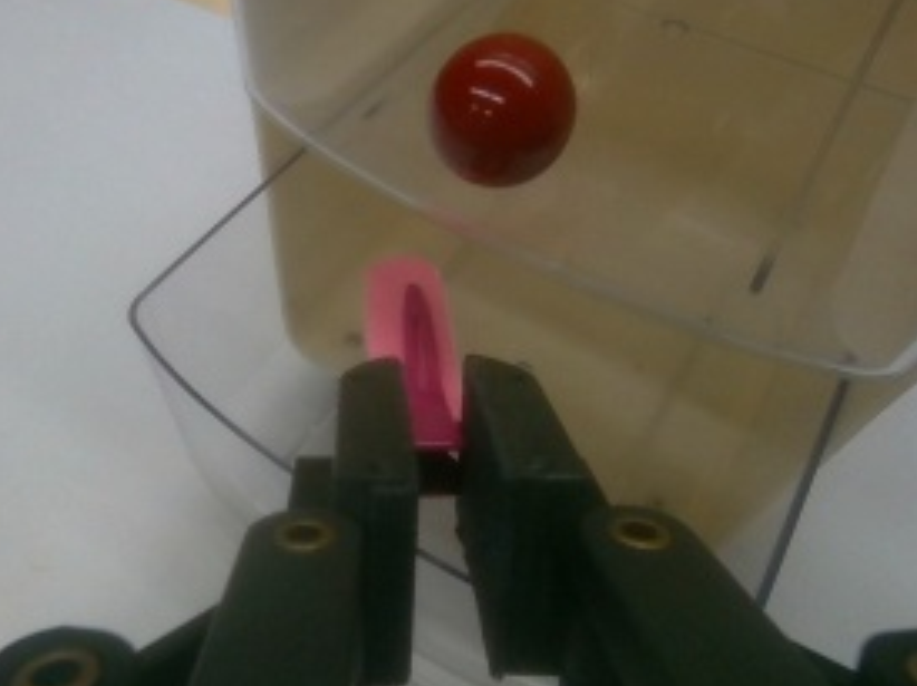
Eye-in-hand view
### What's the minimum gripper opening that fits around the red knob at [503, 108]?
1.7 centimetres.

### Distance of the red knob at [503, 108] from the lens?
1. 14.5 centimetres 2. 8.3 centimetres
2

